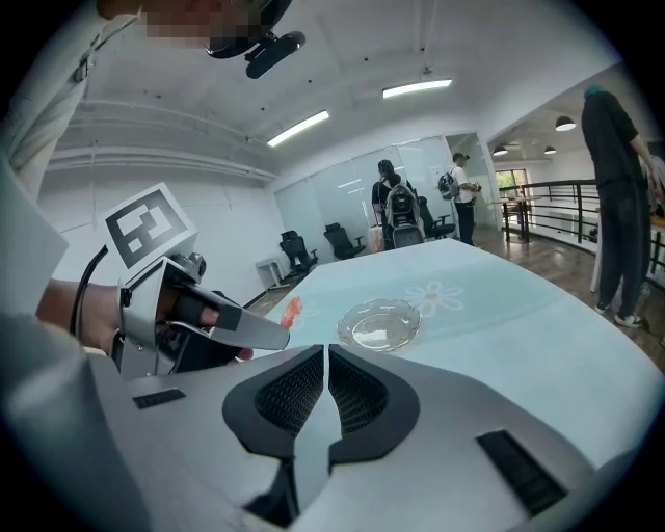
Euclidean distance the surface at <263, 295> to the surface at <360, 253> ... 2.2 m
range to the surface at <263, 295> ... 3.2 m
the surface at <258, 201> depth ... 3.4 m
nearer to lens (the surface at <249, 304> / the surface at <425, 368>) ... the surface at <425, 368>
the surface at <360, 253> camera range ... 3.1 m
